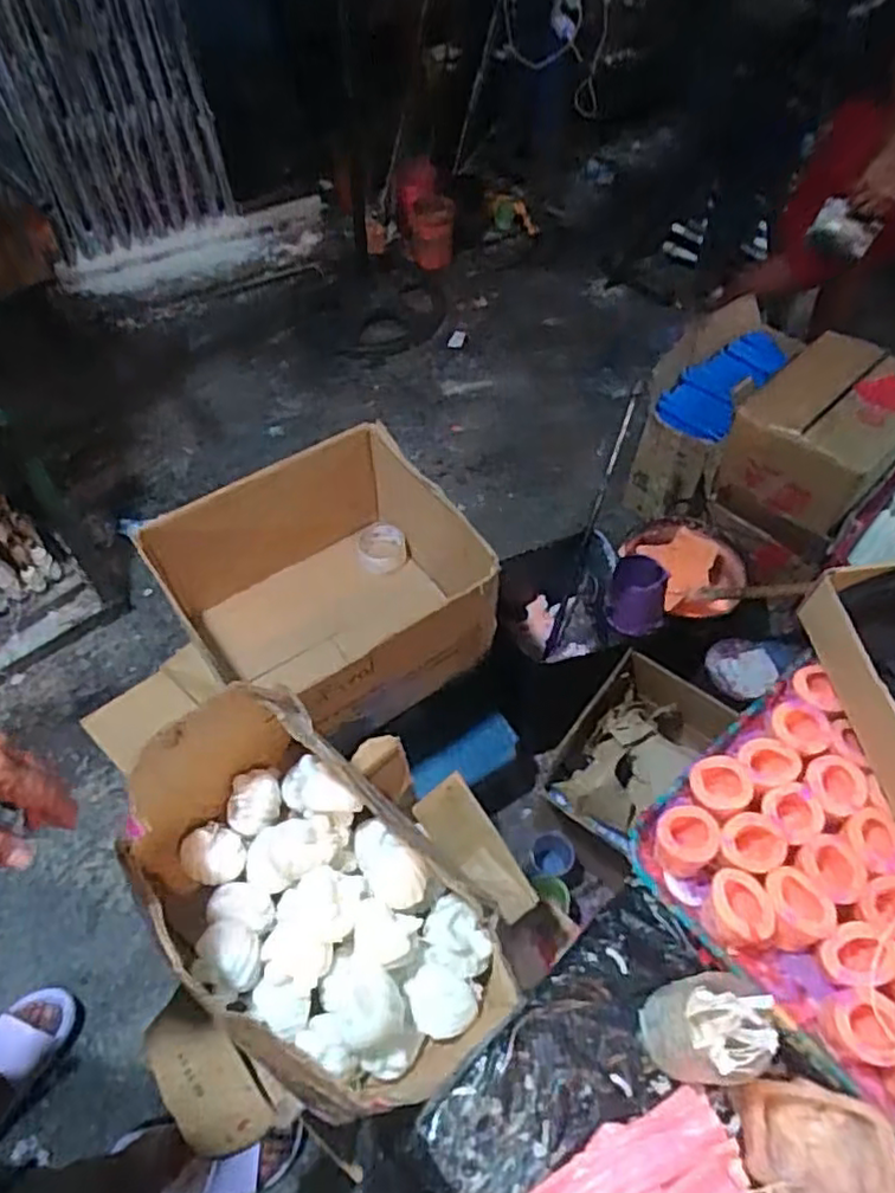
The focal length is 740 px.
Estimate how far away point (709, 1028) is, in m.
0.502
